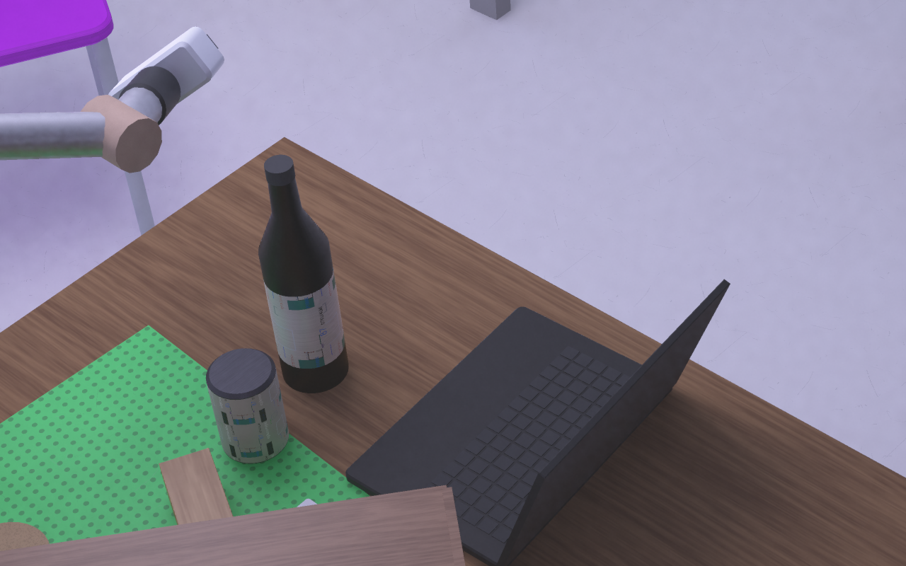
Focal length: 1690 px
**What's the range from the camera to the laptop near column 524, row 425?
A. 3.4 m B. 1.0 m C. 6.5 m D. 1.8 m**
D. 1.8 m

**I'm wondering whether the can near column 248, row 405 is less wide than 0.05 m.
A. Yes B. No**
B. No

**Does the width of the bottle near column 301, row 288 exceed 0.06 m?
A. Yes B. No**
A. Yes

